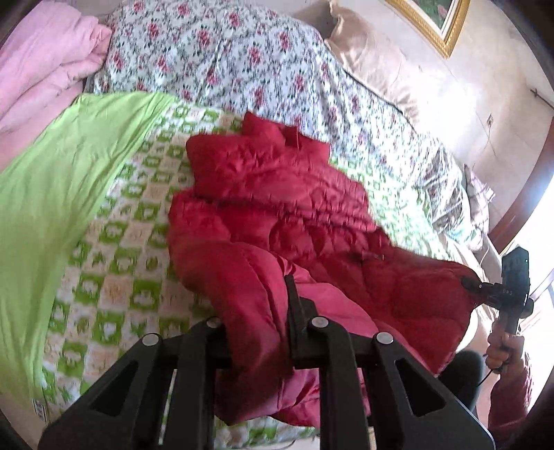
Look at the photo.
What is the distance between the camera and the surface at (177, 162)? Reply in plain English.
Its depth is about 42.3 cm.
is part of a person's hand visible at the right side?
yes, at the right edge
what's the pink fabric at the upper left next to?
It's next to the plain green fabric.
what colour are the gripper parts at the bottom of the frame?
black
